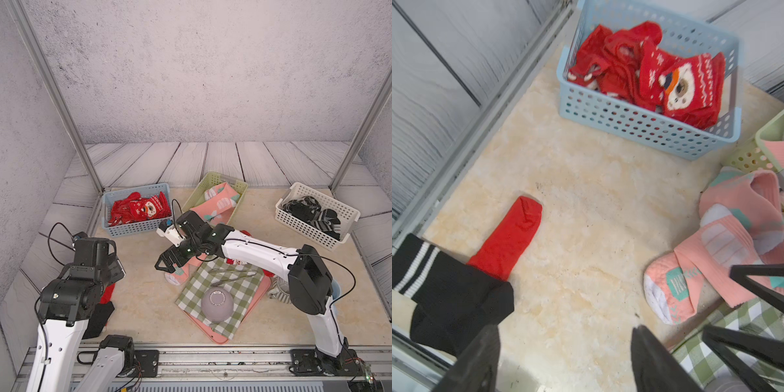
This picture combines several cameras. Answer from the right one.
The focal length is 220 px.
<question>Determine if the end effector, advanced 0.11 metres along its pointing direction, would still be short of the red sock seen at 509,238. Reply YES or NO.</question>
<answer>YES</answer>
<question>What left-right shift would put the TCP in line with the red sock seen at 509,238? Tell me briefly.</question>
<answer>Should be 0.072 metres to the left.</answer>
